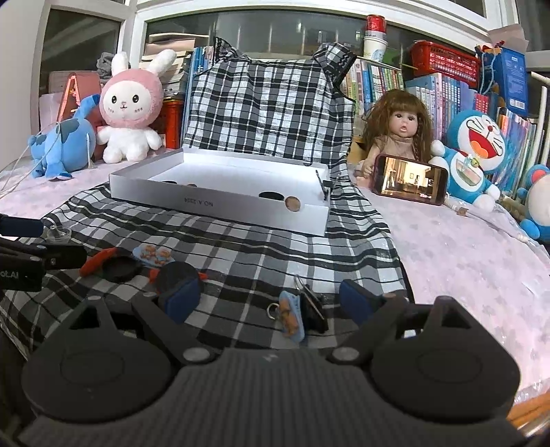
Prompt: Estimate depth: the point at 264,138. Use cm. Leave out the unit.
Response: 57.5

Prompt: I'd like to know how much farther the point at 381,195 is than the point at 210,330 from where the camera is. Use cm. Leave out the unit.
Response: 31.5

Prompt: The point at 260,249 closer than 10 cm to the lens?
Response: No

